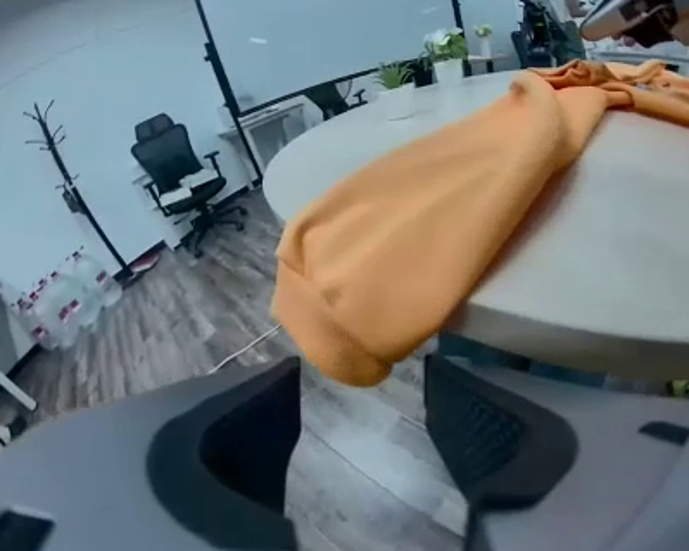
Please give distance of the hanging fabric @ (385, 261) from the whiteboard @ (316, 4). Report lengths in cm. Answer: Around 124.8 centimetres
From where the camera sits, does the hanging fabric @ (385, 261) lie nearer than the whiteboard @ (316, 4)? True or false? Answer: True
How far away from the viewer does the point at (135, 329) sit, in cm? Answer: Around 154.6 centimetres
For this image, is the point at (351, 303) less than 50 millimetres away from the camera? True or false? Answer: False
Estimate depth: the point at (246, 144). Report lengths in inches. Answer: Around 38.4 inches
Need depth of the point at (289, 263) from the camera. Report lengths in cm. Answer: Around 15.2 centimetres
